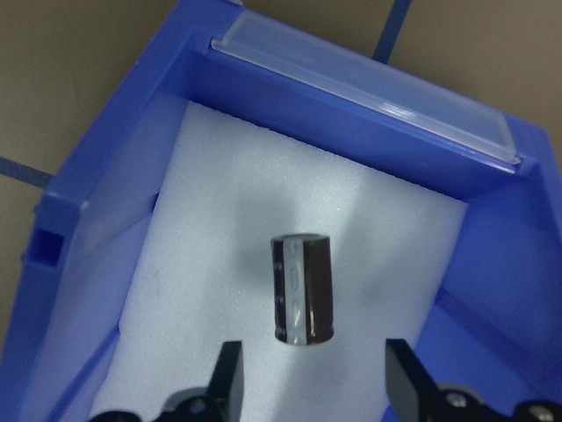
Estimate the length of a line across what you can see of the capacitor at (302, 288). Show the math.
Actual span ~ 2.9 cm
Opposite edges: (274, 290), (331, 288)
Apparent span = sqrt((331 - 274)**2 + (290 - 288)**2) = 57 px
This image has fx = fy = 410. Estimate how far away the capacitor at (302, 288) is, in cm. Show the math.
Distance from the camera = focal length * actual span / apparent span = 410 * 2.9 / 57 = 20.9 cm
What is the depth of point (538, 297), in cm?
17.8
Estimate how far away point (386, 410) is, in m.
0.25
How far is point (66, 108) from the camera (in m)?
0.24
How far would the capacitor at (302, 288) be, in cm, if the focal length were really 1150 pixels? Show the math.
Distance from the camera = focal length * actual span / apparent span = 1150 * 2.9 / 57 = 58.5 cm
